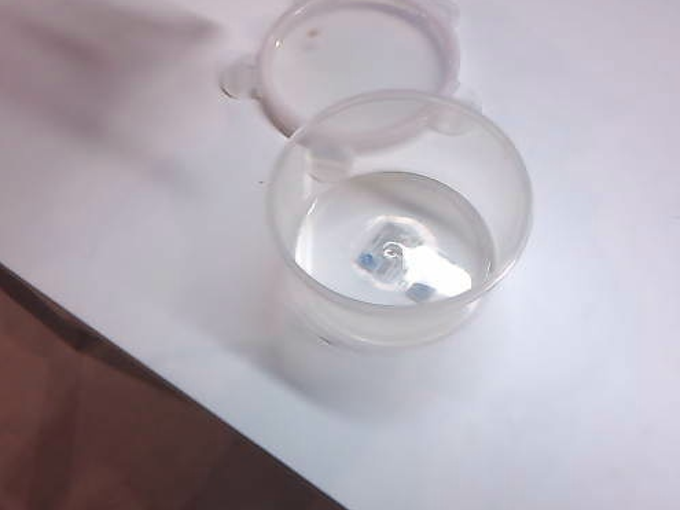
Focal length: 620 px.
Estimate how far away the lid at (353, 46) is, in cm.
50.8
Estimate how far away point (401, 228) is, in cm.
44.2
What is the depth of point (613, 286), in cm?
41.6
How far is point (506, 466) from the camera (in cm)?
37.3
